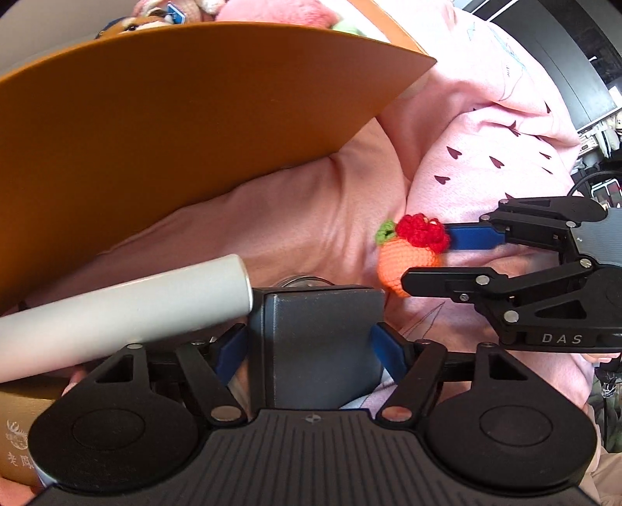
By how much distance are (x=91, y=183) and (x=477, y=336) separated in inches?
7.55

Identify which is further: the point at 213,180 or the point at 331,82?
the point at 213,180

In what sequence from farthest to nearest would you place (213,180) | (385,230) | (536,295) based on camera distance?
(385,230), (213,180), (536,295)

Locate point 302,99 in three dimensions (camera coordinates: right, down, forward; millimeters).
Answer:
(-4, -71, 114)

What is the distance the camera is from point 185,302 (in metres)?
0.10

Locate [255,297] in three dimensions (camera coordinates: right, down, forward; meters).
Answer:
(-0.025, 0.016, 0.129)

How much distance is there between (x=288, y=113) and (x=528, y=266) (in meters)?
0.17

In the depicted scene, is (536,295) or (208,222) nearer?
(536,295)

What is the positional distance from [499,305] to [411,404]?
8.1 cm

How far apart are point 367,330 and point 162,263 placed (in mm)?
112

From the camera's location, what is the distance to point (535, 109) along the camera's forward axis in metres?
0.20

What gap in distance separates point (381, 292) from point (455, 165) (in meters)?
0.15

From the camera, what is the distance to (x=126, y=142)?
0.234 feet

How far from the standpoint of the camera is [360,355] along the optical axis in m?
0.14

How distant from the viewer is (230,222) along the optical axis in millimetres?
161

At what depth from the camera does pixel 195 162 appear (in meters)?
0.11

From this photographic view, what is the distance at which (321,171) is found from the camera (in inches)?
7.93

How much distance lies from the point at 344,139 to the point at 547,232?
0.15 meters

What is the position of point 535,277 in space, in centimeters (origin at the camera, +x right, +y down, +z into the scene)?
(10.6, 0.8, 10.8)

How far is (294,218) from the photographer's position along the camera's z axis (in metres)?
0.18

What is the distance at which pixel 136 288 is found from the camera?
0.319 ft

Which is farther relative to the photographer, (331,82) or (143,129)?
(331,82)

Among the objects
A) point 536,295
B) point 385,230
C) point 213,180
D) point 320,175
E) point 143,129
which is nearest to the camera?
point 143,129
